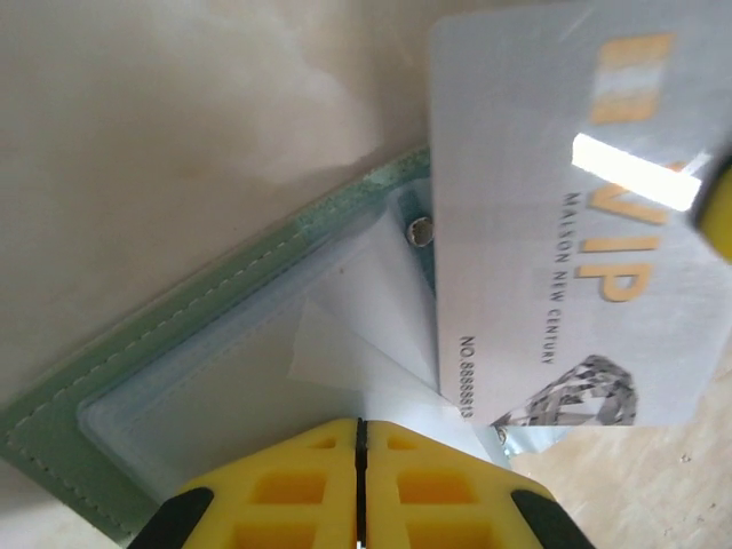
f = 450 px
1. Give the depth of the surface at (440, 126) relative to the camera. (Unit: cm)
7.1 cm or so.
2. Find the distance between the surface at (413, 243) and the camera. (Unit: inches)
It's 3.8 in away.
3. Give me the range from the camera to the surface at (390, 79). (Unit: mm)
Its depth is about 84 mm.
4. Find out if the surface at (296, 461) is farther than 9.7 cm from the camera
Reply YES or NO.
NO
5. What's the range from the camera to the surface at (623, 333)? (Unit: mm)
Its depth is about 87 mm.
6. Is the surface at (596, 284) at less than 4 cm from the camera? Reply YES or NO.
NO
